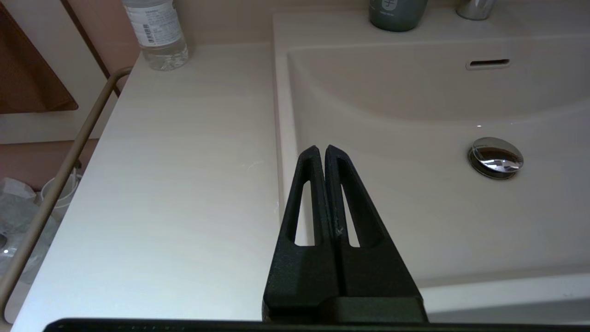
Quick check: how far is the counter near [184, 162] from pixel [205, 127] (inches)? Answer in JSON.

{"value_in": 2.4}

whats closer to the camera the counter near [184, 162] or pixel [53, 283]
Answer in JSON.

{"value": "pixel [53, 283]"}

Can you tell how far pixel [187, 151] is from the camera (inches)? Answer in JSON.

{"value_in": 14.2}

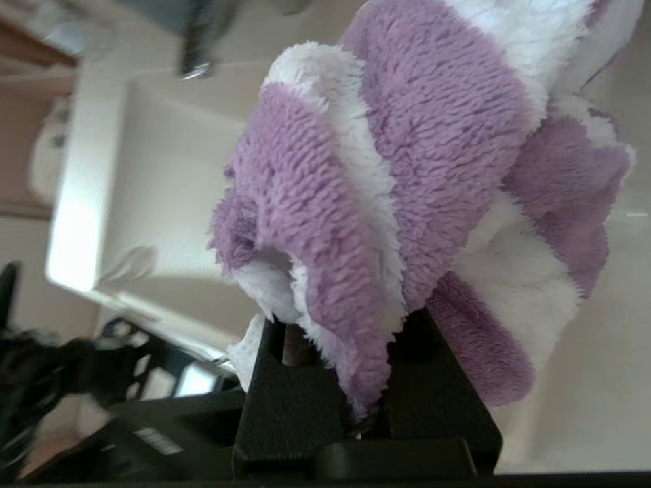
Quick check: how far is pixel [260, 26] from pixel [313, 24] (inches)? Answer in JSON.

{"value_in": 3.3}

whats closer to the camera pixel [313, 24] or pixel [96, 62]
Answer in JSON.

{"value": "pixel [313, 24]"}

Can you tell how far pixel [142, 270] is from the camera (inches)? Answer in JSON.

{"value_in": 25.8}

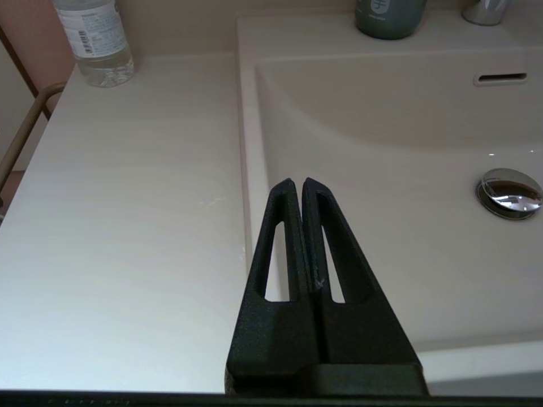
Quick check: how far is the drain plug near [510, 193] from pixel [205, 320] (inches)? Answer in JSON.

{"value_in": 14.3}

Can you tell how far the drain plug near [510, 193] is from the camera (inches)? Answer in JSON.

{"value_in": 16.4}

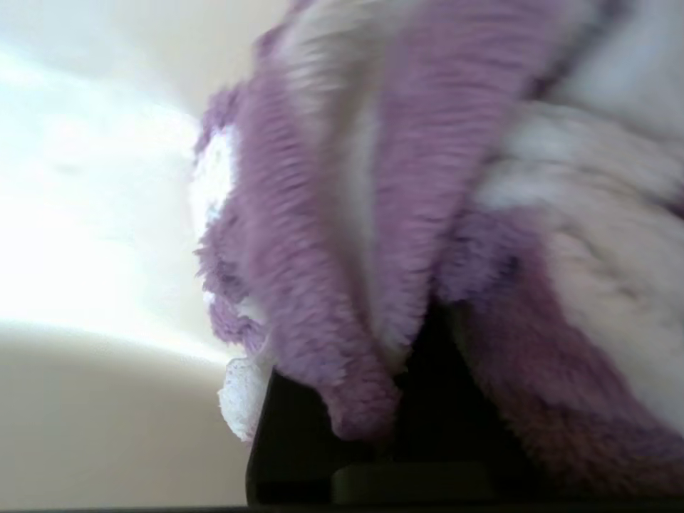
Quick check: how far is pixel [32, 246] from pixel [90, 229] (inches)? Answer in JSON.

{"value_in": 1.0}

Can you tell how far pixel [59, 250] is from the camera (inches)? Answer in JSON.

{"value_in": 6.5}

